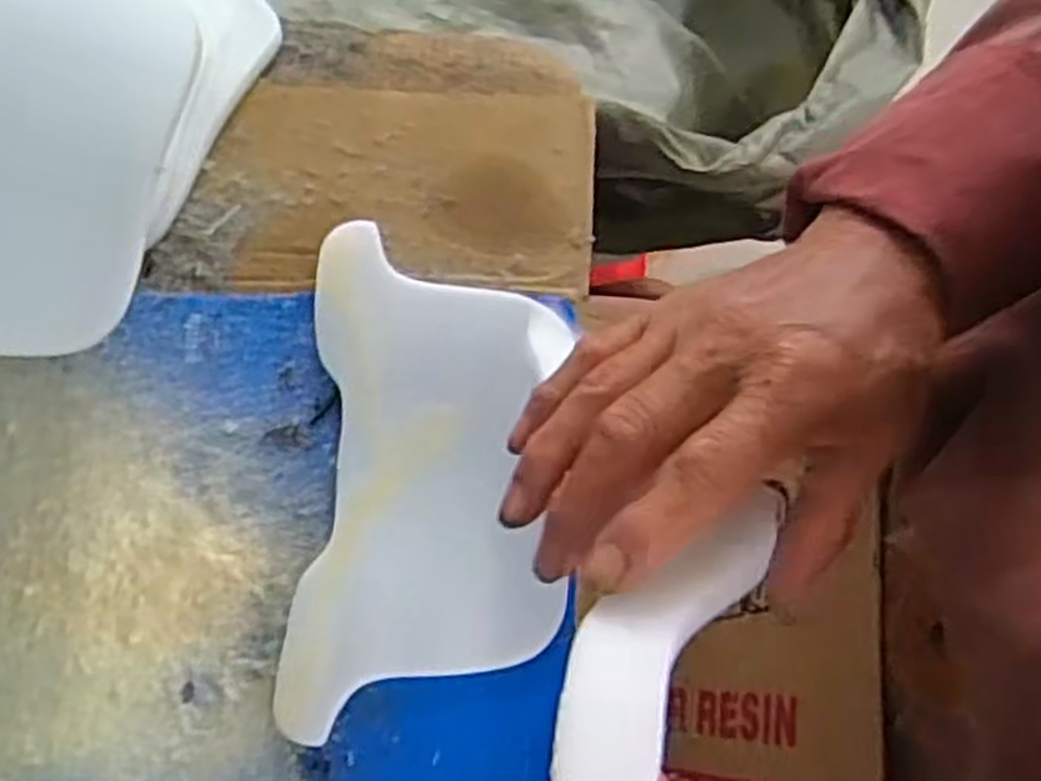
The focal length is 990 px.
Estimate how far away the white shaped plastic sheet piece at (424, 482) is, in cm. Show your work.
Opposite edges: (372, 222), (319, 746)
Actual span ~ 26.8 cm
Span in the image = sqrt((372 - 319)**2 + (746 - 222)**2) = 527 px
Distance = focal length * actual span / span in the image = 990 * 26.8 / 527 = 50.3 cm
